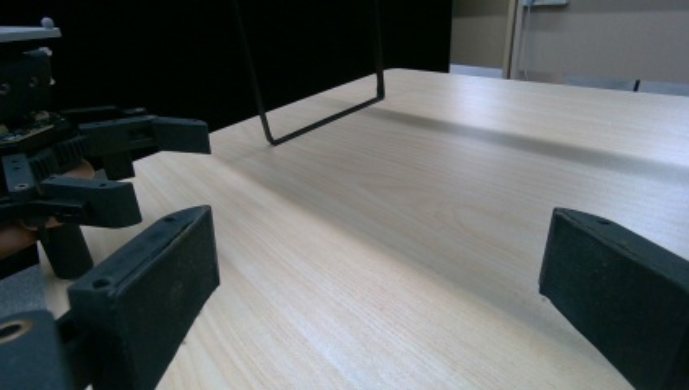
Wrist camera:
1. How much distance separates the camera from the spot at pixel 602,161?
0.306 m
2. What's the camera depth reading for the spot at pixel 543,91?
0.474 m
3. the depth at the spot at pixel 519,207?
0.266 m
4. Find the depth of the spot at pixel 160,134.
0.252 m
5. What's the distance to the spot at pixel 637,143 from the camera position?
0.323 m
6. Pick the farther one: the spot at pixel 368,259 or the spot at pixel 220,166.
the spot at pixel 220,166
7. how far away is the spot at pixel 368,259 from the spot at pixel 543,91
0.391 m
